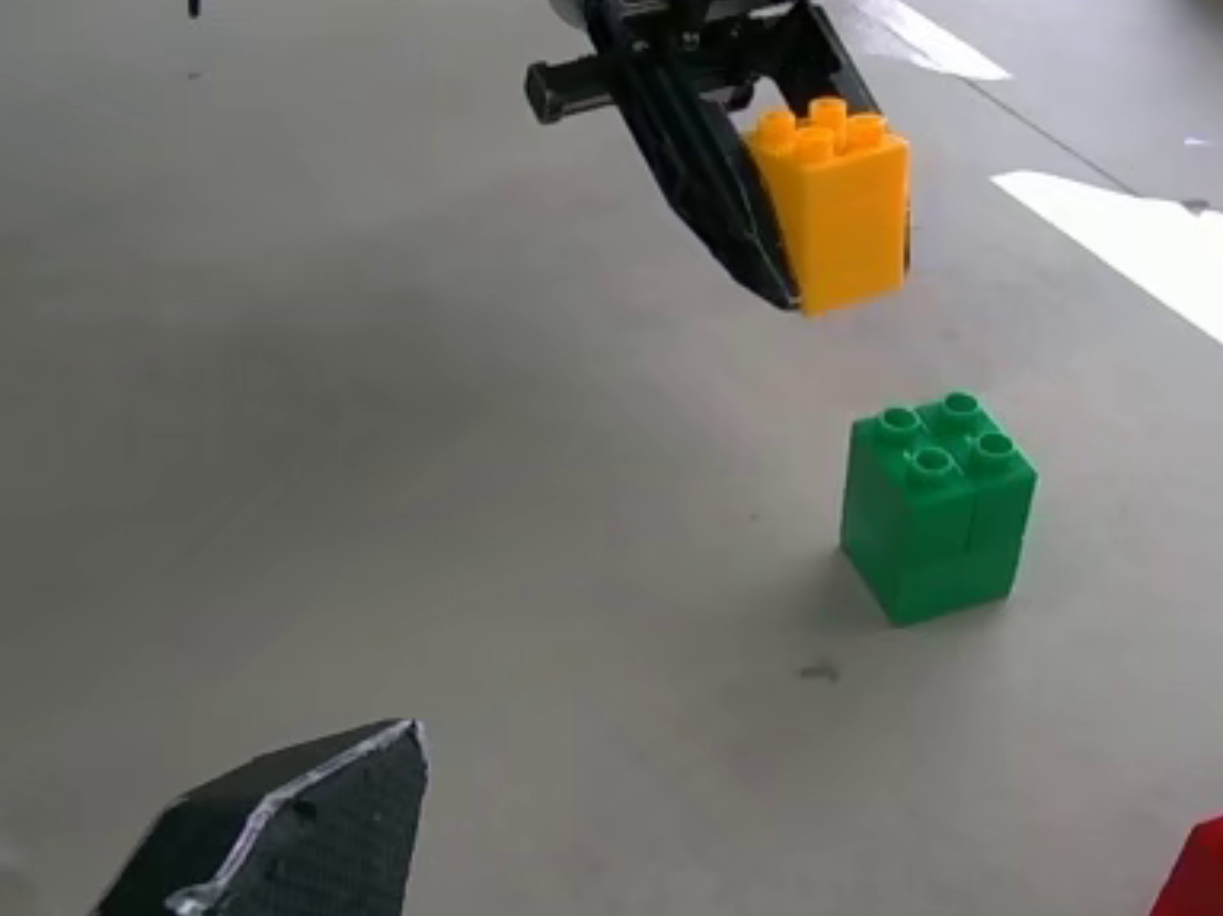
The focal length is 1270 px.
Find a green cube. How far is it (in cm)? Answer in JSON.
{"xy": [937, 518], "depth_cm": 26.3}
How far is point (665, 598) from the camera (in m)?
0.28
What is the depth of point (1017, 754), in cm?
25.7
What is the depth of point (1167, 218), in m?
0.41
